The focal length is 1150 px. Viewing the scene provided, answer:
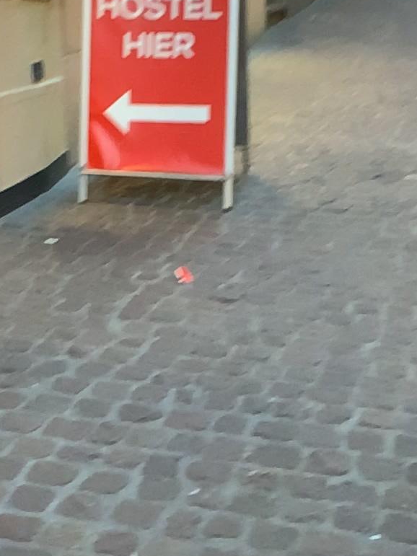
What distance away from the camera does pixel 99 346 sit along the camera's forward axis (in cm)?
308

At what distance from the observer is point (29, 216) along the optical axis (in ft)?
14.0

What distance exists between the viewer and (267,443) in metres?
2.57

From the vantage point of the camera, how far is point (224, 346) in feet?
10.1

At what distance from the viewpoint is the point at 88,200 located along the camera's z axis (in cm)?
442

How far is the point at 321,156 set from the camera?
494cm

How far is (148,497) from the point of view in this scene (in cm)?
235

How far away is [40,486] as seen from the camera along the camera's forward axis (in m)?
2.39

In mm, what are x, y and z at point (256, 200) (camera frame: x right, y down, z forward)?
(183, -298, 4379)

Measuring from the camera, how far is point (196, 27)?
4415 mm
